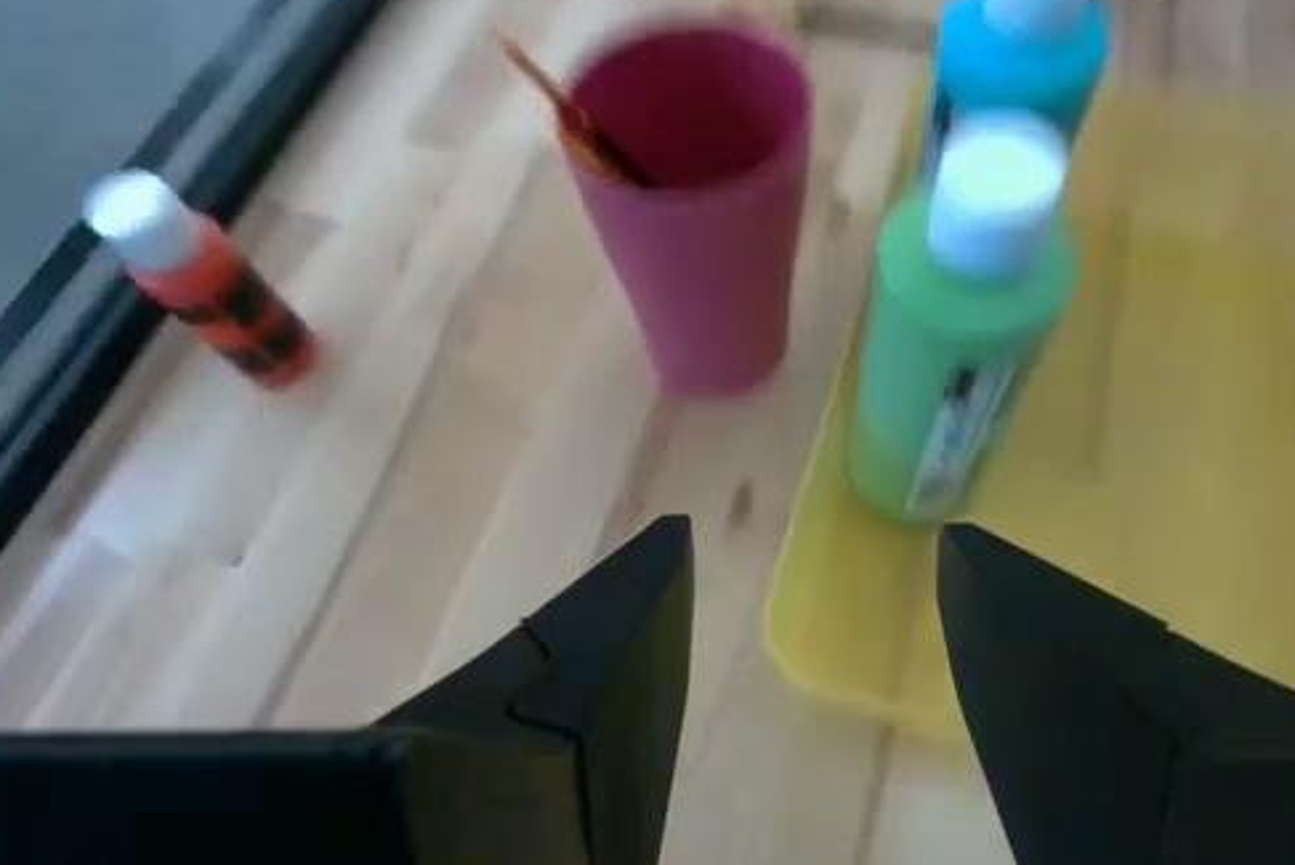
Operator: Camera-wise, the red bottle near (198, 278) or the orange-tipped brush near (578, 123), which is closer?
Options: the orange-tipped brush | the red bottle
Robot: the orange-tipped brush
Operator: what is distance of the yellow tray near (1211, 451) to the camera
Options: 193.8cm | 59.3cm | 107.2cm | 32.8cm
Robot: 32.8cm
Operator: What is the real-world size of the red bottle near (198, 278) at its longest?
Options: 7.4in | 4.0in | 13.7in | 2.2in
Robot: 4.0in
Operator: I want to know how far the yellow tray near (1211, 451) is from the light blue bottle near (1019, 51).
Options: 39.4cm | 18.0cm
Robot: 18.0cm
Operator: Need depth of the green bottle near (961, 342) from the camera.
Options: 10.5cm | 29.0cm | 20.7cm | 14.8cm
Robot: 20.7cm
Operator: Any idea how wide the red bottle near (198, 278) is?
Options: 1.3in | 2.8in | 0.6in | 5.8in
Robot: 1.3in
